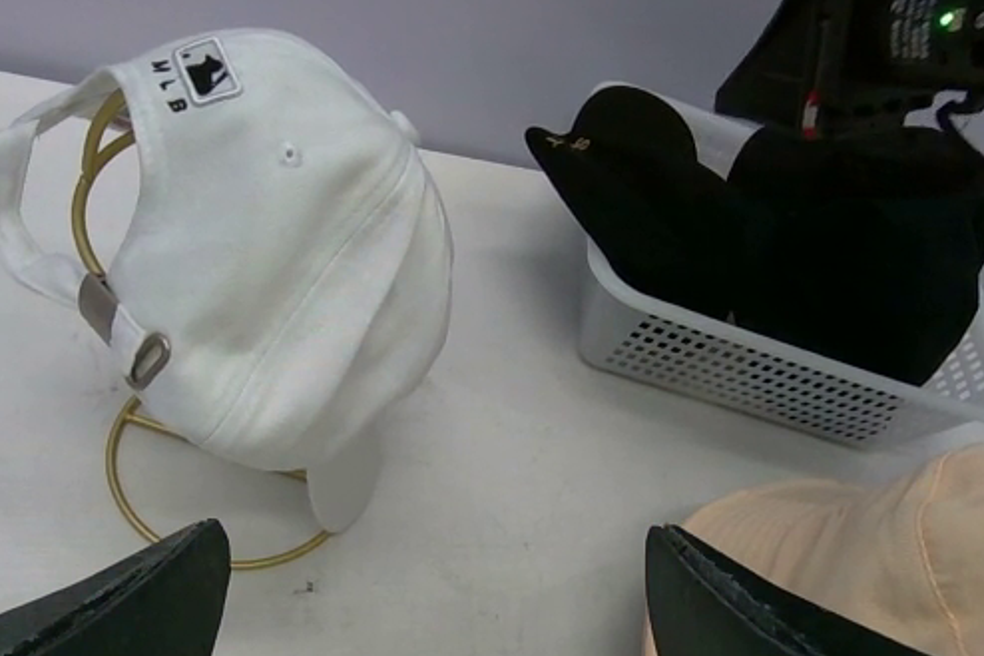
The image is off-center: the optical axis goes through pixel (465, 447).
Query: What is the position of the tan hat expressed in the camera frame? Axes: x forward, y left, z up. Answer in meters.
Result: (0.276, -0.181, -0.040)
